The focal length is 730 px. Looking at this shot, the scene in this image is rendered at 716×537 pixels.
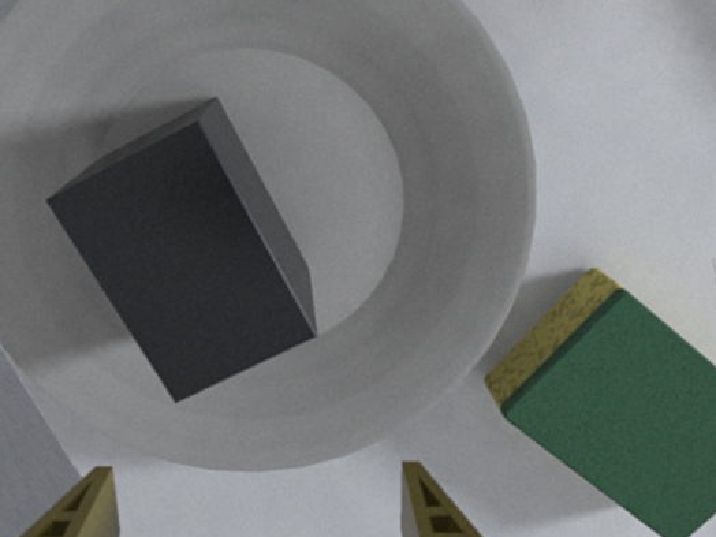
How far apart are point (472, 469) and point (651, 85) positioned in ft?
0.542

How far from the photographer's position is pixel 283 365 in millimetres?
279

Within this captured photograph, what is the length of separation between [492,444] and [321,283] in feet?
0.337

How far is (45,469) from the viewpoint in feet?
3.253

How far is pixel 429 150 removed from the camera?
0.837 feet

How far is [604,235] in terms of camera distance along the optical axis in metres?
0.282

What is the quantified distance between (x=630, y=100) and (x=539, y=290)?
0.250ft

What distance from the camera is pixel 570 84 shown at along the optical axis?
261 mm

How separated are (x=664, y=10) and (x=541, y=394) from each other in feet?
0.457

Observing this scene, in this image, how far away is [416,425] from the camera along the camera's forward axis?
0.987 feet

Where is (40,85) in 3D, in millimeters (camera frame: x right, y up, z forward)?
(-104, 60, 228)

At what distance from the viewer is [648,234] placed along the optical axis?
0.930ft

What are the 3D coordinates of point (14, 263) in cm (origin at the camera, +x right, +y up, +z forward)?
(-12.0, 0.2, 24.5)

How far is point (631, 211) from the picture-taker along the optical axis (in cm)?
28.0
